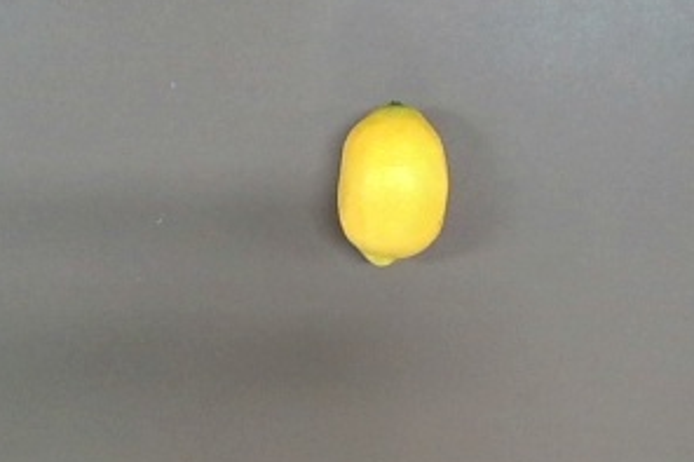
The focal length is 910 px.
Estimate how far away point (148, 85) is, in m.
0.54
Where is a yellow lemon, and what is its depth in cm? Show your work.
Pixel: (392, 184)
Opposite edges: (392, 104), (392, 263)
Apparent size = 263 - 104 = 159 px
Physical size ≈ 8.8 cm
Depth = focal length * physical size / apparent size = 910 * 8.8 / 159 = 50.4 cm
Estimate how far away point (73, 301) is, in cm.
56.0
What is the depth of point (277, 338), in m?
0.56
